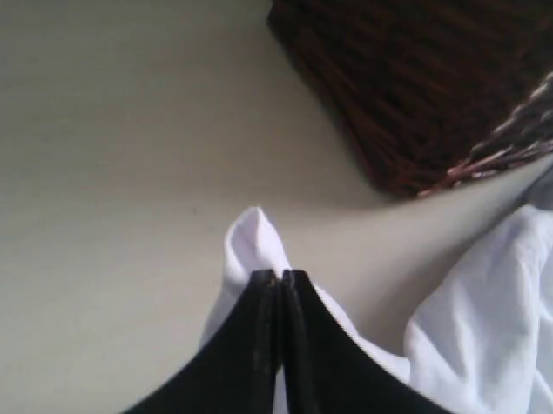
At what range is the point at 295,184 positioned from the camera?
308mm

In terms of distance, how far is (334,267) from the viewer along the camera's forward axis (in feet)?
0.919

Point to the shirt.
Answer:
(255, 242)

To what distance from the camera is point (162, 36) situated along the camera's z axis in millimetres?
353

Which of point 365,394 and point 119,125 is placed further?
point 119,125

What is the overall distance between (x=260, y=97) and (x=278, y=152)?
5.6 cm

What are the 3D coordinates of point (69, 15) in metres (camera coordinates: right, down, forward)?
(-0.165, -0.153, 0.338)

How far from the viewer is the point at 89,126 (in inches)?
11.46

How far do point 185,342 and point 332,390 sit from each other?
0.184 metres

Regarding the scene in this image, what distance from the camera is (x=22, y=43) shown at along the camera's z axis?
313 millimetres

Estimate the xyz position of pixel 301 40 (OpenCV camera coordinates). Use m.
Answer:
(0.021, -0.138, 0.351)

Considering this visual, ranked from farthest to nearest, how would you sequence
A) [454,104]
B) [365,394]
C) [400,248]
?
[400,248]
[454,104]
[365,394]

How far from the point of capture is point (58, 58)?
12.38 inches

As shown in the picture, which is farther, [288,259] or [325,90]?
[325,90]

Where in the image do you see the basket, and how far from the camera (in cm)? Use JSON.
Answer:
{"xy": [415, 85], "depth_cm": 26.7}

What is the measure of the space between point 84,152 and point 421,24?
0.224m

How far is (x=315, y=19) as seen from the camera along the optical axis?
0.328 m

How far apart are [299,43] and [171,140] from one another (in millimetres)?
141

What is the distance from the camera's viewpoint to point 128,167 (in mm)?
282
